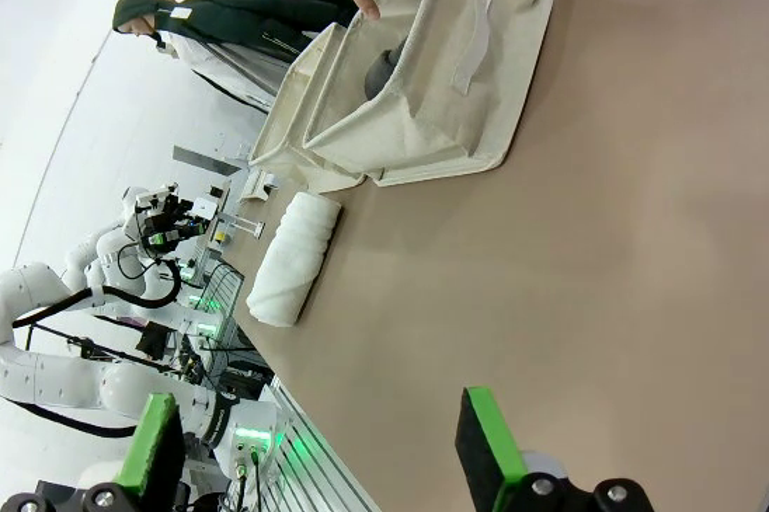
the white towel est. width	0.08 m
